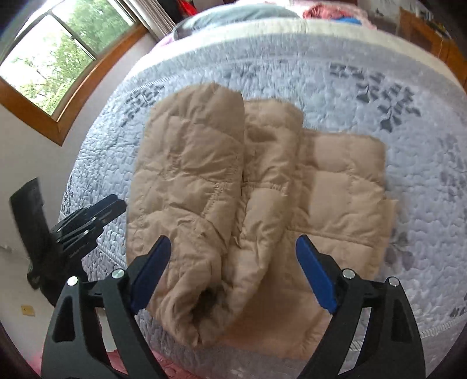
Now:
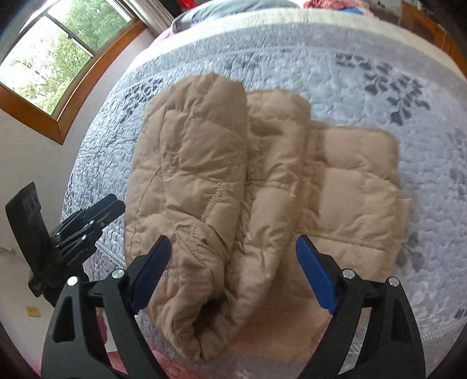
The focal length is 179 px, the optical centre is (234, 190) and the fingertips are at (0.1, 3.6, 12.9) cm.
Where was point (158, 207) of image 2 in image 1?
[161, 204]
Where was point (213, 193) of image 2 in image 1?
[212, 192]
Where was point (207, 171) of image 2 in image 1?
[208, 172]
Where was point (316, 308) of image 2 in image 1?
[307, 302]
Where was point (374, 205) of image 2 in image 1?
[360, 204]
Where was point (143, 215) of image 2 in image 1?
[146, 212]
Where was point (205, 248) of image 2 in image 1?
[204, 241]
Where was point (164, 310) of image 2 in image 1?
[163, 301]
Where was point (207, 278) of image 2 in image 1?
[206, 267]
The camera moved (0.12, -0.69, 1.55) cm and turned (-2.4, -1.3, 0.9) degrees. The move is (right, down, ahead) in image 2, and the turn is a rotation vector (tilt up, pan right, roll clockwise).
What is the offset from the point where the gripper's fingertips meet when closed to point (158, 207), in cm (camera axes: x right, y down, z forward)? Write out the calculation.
Same point in image 1: (161, 204)
Lens distortion: too large to triangulate
Estimated depth ≈ 15.3 cm
Right of the camera ≈ -6.9 cm
Down from the camera ≈ 1.5 cm
Offset = (right, down, depth) - fingertips = (-6.9, 1.5, 15.3) - (0.1, 3.6, 12.9) = (-7.0, -2.1, 2.4) cm
Between the fingers? no
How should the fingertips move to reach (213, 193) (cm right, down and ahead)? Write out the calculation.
Same point in image 1: (212, 192)
Lens distortion: small
With the camera's turn undone = (212, 192) rotated by (2.4, 1.3, -0.9) degrees = (216, 185)
Parallax in y = 185 - 193 = -8 px, too small to triangulate
Estimated depth ≈ 14.3 cm
Right of the camera = (x - centre x) * depth / focal length = (213 - 234) * 14.3 / 179 = -1.7 cm
Down from the camera = (y - centre y) * depth / focal length = (193 - 190) * 14.3 / 179 = 0.2 cm
Offset = (right, down, depth) - fingertips = (-1.7, 0.2, 14.3) - (0.1, 3.6, 12.9) = (-1.8, -3.4, 1.4) cm
Between the fingers? no
